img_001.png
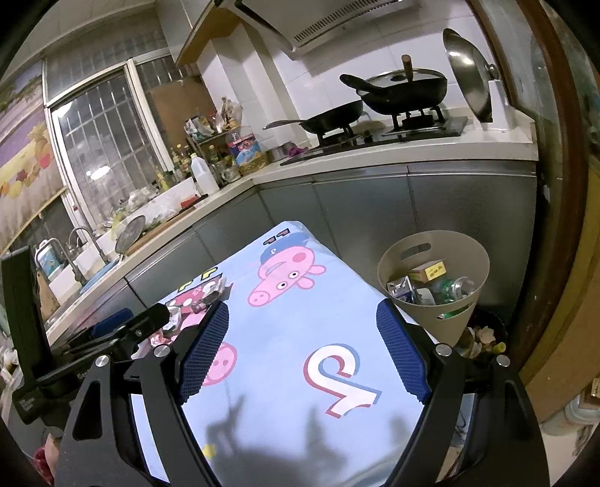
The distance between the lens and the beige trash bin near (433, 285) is 0.357 metres.
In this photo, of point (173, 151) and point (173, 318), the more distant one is point (173, 151).
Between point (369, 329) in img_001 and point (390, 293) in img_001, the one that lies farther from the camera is point (390, 293) in img_001.
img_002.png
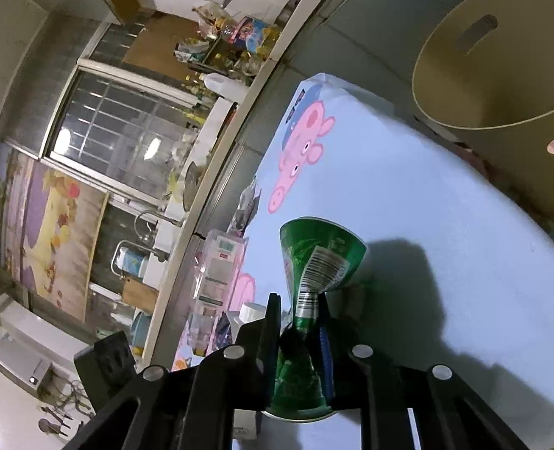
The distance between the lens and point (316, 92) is 0.349 metres.
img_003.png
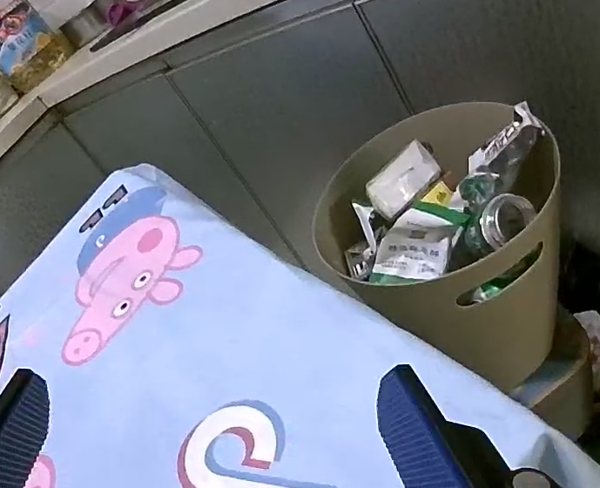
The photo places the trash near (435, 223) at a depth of 0.395 metres.
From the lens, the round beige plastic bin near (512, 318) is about 0.397 metres away.
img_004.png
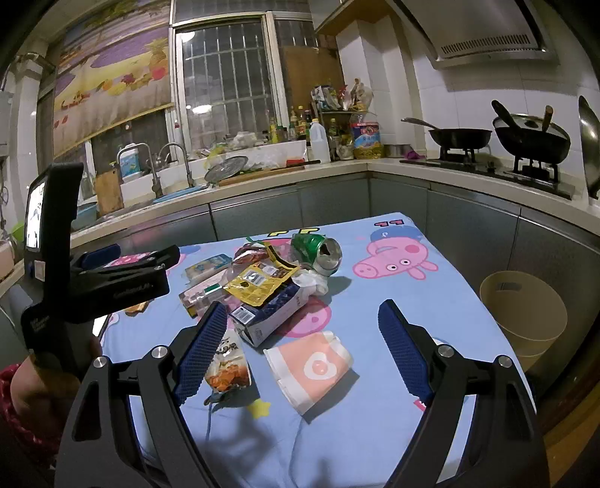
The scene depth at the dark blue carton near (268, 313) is 0.298 metres.
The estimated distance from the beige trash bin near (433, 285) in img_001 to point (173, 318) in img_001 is 0.543 metres.
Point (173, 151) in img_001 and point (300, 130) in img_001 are 0.885 metres apart.
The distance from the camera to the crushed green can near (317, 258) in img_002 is 0.114 metres.
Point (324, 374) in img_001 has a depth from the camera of 0.261 metres.
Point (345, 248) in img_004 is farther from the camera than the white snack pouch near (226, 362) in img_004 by 0.242 metres.
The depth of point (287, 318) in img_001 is 0.365 metres.
